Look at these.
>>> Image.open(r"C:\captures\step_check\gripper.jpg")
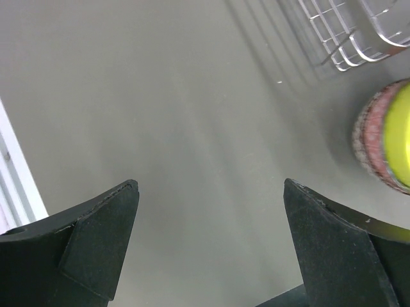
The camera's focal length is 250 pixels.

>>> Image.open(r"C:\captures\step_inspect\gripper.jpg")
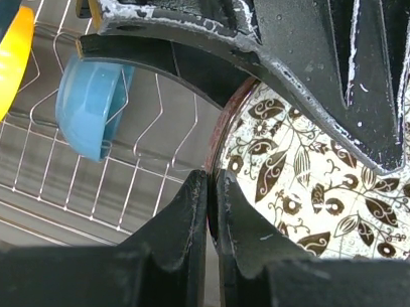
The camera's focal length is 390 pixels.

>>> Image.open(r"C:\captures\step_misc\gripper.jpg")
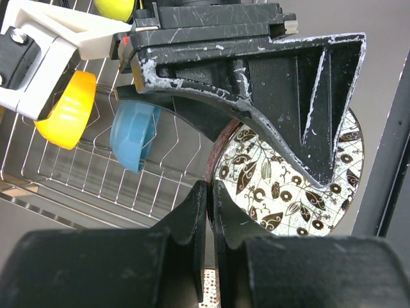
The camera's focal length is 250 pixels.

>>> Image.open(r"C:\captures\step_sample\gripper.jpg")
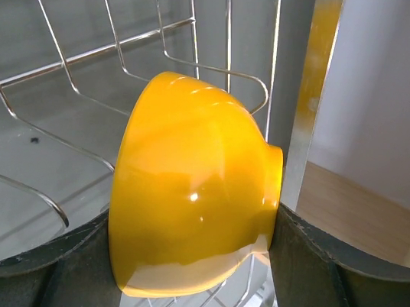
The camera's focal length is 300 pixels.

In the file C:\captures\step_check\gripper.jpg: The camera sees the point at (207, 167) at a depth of 29.3 centimetres.
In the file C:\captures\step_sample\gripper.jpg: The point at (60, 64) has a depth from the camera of 16.7 centimetres.
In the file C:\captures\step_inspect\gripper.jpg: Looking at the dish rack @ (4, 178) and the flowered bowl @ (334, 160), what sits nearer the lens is the flowered bowl.
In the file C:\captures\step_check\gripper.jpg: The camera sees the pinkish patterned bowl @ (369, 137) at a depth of 23.6 centimetres.
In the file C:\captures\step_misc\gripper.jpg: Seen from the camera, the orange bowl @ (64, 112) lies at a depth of 30.9 centimetres.
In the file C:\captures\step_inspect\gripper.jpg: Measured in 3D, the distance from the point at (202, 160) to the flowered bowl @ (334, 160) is 22.8 centimetres.
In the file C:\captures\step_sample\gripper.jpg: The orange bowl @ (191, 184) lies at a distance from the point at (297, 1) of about 28.1 centimetres.
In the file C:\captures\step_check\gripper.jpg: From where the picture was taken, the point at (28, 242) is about 6.1 centimetres away.
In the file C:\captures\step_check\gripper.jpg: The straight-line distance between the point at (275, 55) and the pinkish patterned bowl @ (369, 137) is 14.1 centimetres.
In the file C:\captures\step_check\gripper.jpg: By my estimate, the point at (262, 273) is 28.6 centimetres from the camera.
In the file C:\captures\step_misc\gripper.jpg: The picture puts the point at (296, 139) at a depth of 12.5 centimetres.
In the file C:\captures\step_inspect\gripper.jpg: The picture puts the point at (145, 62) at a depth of 17.1 centimetres.
